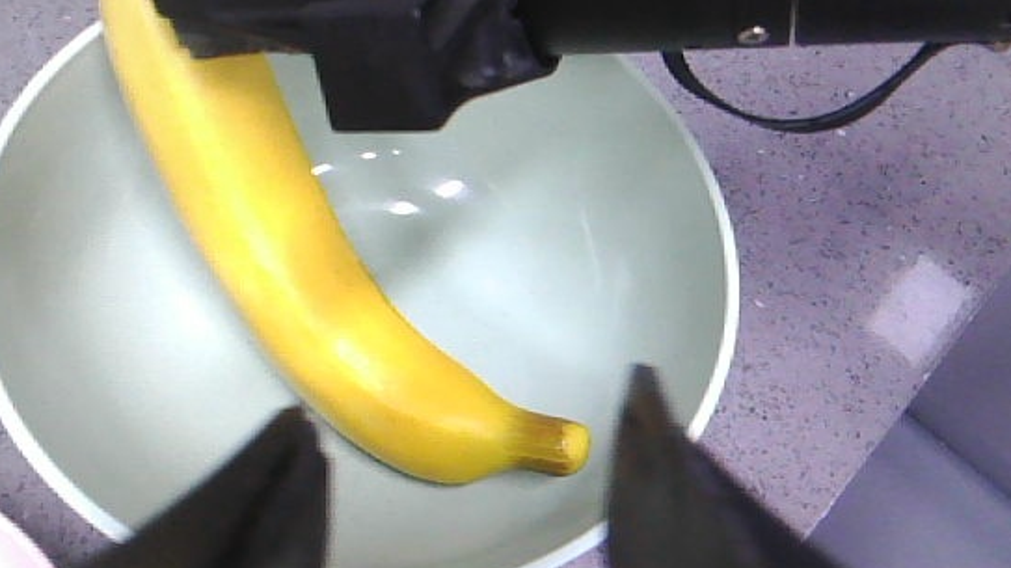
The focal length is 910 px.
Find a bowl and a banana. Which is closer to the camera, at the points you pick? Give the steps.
Bowl: pixel (548, 233), depth ≈ 31.5 cm
Banana: pixel (213, 118), depth ≈ 24.5 cm
Compare the depths: 24.5 < 31.5
Closer to the camera: banana
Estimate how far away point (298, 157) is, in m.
0.264
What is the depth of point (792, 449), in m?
0.332
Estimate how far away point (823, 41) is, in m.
0.174
